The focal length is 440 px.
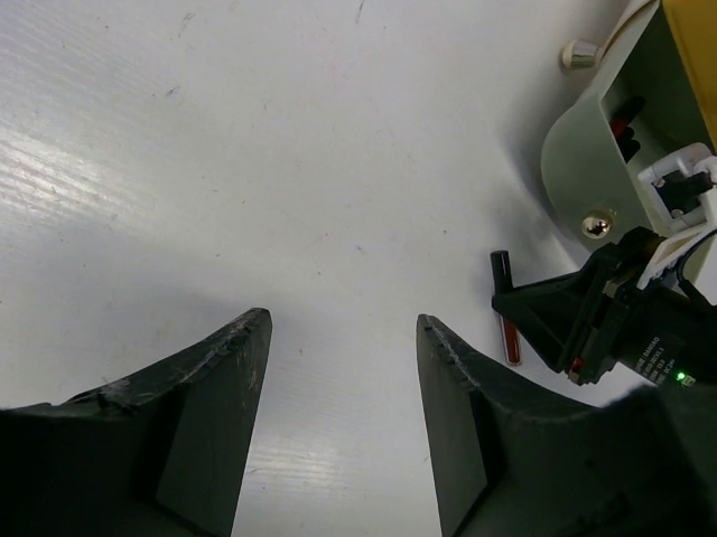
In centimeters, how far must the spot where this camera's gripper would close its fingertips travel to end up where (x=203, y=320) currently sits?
12.0

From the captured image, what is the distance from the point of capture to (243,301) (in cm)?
25.2

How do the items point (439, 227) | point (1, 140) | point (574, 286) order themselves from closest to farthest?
point (1, 140) < point (574, 286) < point (439, 227)

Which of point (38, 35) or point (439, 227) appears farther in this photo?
point (439, 227)

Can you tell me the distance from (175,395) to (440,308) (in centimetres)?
27.7

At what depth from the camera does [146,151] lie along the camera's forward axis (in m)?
0.218

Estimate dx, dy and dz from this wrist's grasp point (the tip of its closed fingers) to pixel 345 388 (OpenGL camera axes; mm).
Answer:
(-3, -61, -145)

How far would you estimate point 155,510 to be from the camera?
7.2cm

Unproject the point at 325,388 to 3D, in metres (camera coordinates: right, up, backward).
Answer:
(-0.022, -0.076, -0.287)

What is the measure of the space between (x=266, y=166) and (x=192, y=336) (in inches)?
4.08

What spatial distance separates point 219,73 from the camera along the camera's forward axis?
233 mm

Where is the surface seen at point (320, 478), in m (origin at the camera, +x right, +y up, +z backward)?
(-0.025, -0.136, -0.290)

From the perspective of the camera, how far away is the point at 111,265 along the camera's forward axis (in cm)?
21.3

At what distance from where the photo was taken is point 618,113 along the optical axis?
1.340 feet

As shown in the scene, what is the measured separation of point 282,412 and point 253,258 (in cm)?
9.7

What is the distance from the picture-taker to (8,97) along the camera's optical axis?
187mm

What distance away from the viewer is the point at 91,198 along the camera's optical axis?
0.677 feet

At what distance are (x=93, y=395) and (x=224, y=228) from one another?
17.4 centimetres

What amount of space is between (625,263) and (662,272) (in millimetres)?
21

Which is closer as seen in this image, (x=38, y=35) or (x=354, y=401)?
(x=38, y=35)

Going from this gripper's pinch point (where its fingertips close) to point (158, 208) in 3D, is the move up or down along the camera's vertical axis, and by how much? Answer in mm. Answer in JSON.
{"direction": "up", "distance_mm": 49}

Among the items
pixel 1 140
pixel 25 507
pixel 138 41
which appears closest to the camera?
pixel 25 507

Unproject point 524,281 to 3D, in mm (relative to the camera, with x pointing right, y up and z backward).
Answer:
(148, -8, -391)

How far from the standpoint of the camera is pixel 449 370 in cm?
9.4

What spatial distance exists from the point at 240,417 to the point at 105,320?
135mm

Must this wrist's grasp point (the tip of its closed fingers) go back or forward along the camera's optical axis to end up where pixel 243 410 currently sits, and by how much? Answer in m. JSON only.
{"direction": "back", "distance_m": 0.031}

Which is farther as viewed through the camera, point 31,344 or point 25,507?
point 31,344
